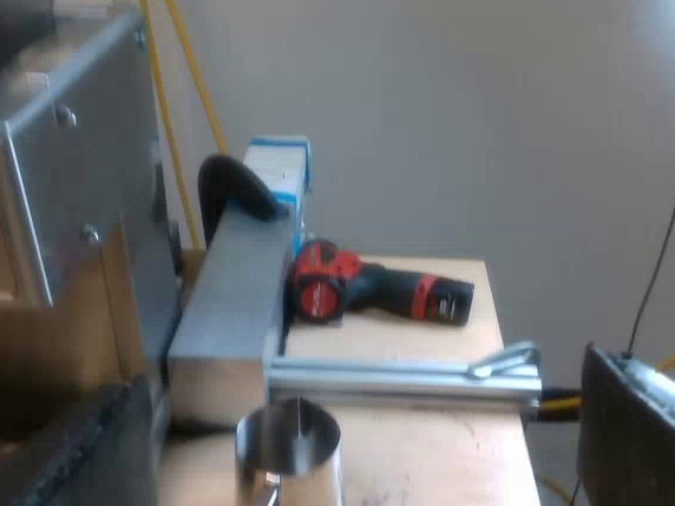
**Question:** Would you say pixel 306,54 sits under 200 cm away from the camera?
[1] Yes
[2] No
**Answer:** 1

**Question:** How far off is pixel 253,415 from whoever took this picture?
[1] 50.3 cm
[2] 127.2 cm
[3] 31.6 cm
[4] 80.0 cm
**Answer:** 1

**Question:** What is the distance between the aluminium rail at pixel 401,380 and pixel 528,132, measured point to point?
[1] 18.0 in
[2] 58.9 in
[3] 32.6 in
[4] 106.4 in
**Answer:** 3

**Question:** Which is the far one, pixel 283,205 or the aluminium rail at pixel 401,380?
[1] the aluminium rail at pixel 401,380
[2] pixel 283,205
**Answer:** 2

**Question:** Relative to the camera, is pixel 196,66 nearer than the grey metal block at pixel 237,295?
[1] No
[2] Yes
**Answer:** 1

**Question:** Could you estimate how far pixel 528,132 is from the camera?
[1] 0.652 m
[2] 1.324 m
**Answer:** 2

